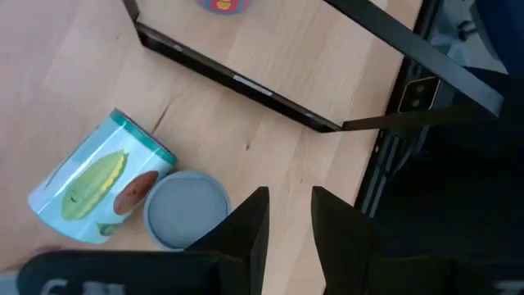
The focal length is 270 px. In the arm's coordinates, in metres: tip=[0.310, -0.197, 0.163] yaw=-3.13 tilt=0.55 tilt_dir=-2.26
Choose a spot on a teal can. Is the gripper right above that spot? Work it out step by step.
Teal can: pixel (106, 192)
Going straight down, the gripper lands at: (213, 179)
Error right in the picture ≈ -0.085 m
Error up in the picture ≈ -0.006 m
Picture right, in the arm's axes = (cos(yaw), sin(yaw)) = (cos(-3.13), sin(-3.13)) = (-1.000, -0.012)
Picture up, in the arm's axes = (-sin(yaw), cos(yaw)) = (0.012, -1.000)
Move = error right · picture right + error up · picture up = -0.085 · (-1.000, -0.012) + (-0.006) · (0.012, -1.000) = (0.085, 0.007) m
New position = tip + move = (0.310, -0.197) + (0.085, 0.007) = (0.395, -0.190) m
Distance to move = √(0.085² + 0.007²) = 0.085 m
Lined up (within 0.02 m)? 0.085 ≥ 0.02, so no
